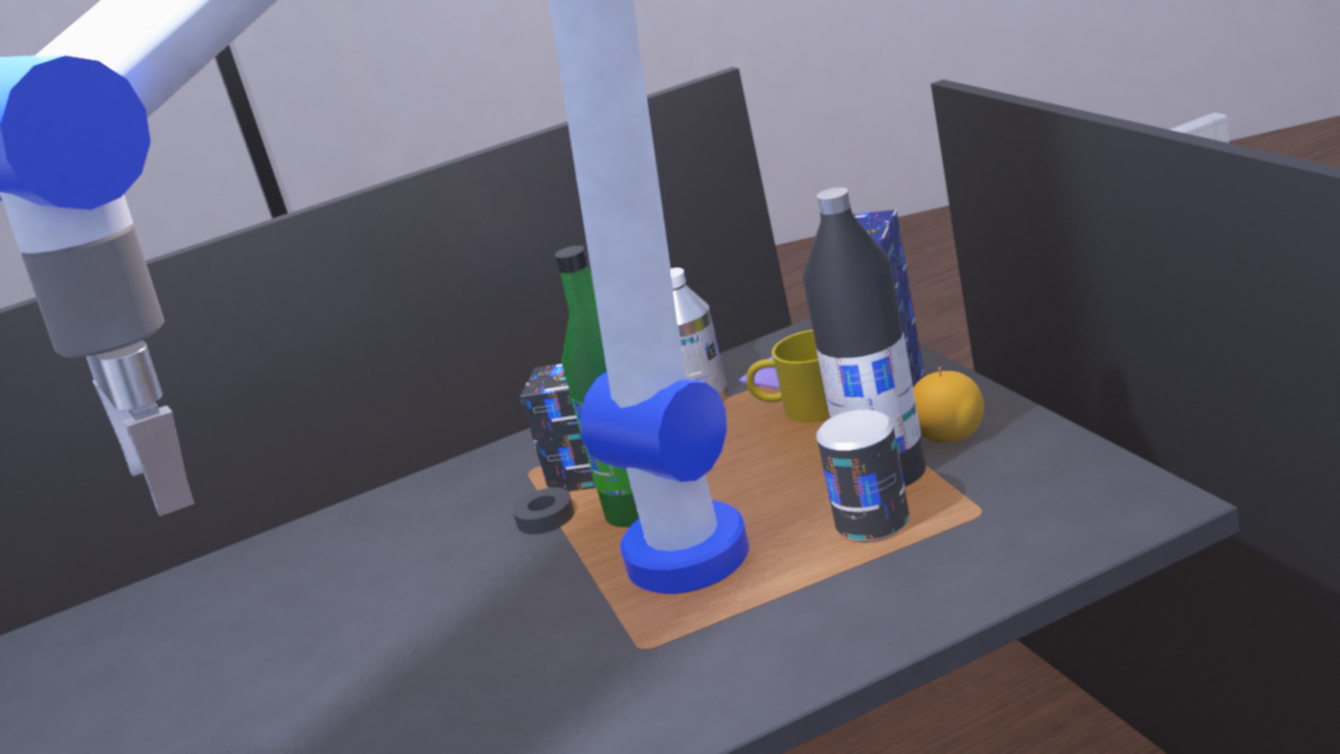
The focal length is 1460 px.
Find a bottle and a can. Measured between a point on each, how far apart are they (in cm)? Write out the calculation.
Bottle: at (860, 327), depth: about 141.8 cm
Can: at (863, 476), depth: about 138.3 cm
Difference in the image plane: about 14.1 cm
Depth difference = 141.8 - 138.3 = 3.5 cm
Straight-line distance = sqrt(difference in the image plane^2 + depth difference^2) = sqrt(14.1^2 + 3.5^2) = 14.5 cm
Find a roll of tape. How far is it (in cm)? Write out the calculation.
Pixel: (544, 510)
Edge pixels: (515, 518), (571, 502)
Size in the image = sqrt((571 - 515)^2 + (518 - 502)^2) = 58 px
Actual size: about 6.3 cm
Distance = focal length * actual size / size in the image = 1460 * 6.3 / 58 = 158.6 cm
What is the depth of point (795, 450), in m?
1.620
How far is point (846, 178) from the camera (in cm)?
404.6
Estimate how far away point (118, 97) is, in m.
0.926
